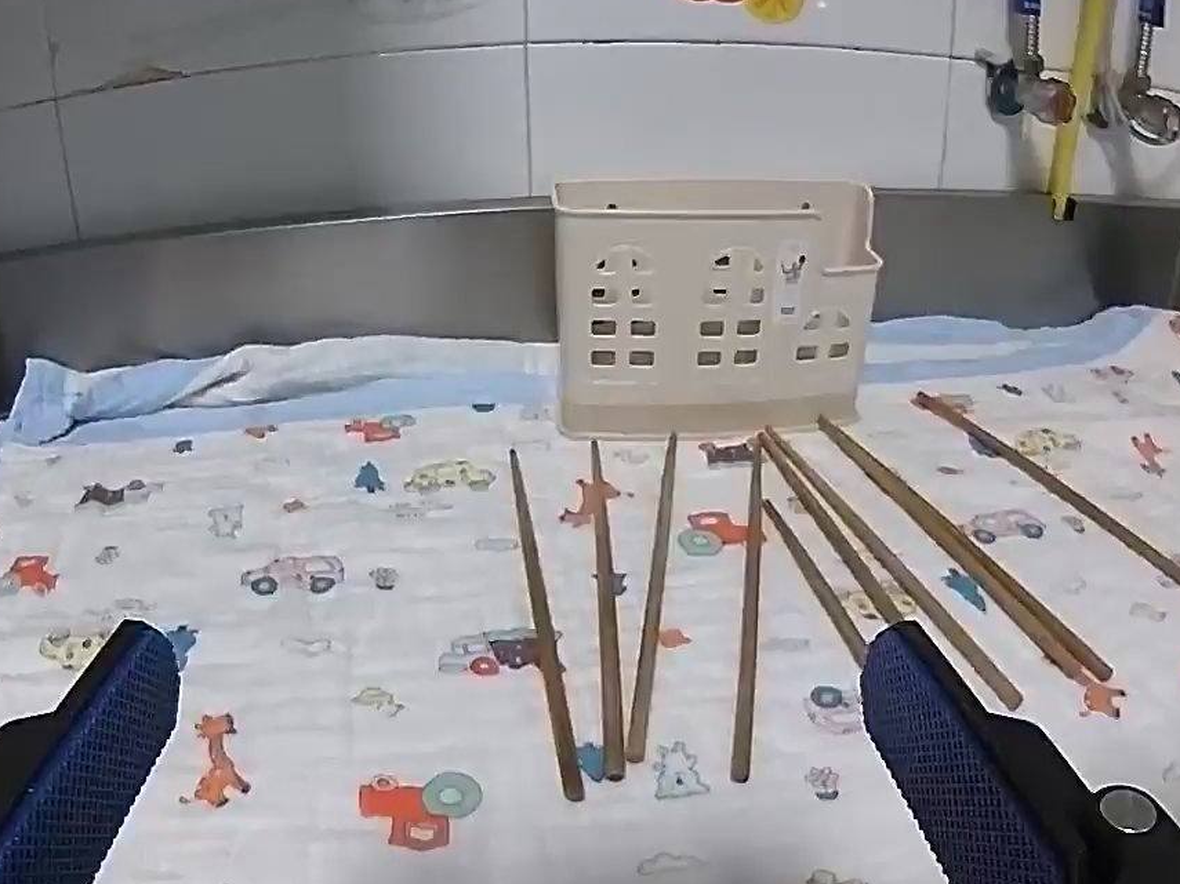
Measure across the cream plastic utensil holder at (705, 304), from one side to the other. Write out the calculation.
Physical span: about 15.4 cm
Edges: (716, 181), (720, 434)
Span in the image = sqrt((720 - 716)^2 + (434 - 181)^2) = 253 px
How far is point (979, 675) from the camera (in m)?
0.320
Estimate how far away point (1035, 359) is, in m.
0.584
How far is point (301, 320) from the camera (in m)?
0.576
